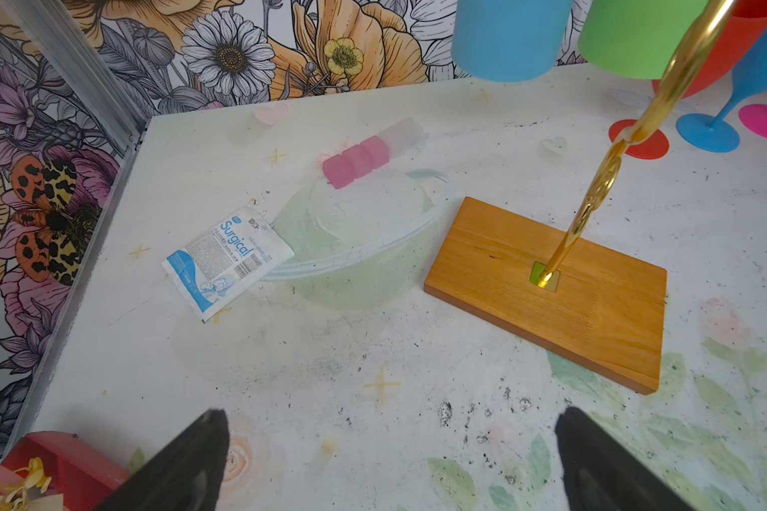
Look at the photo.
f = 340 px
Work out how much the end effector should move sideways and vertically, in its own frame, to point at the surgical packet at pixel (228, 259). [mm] 187 millimeters to the left / 103 millimeters down.
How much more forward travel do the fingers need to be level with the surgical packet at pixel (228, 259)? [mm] About 267 millimeters.
